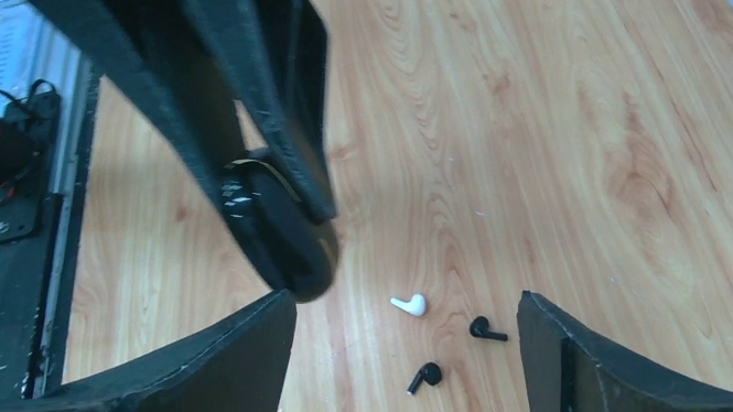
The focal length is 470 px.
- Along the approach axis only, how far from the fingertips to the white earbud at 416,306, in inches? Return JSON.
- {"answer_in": 5.3}
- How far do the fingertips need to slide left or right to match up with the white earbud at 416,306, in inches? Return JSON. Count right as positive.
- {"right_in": 0.1}
